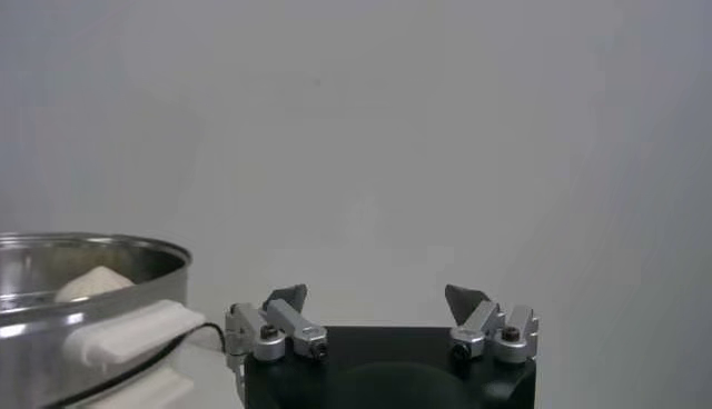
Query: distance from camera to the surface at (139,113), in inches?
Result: It's roughly 27 inches from the lens.
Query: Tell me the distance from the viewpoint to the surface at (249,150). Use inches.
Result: Estimated at 24 inches.
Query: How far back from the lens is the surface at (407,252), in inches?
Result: Approximately 21 inches.
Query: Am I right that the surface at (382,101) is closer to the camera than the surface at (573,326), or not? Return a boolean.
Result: False
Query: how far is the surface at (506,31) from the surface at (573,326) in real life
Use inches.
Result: My estimate is 16 inches.
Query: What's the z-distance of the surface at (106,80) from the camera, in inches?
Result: Somewhere near 27 inches.
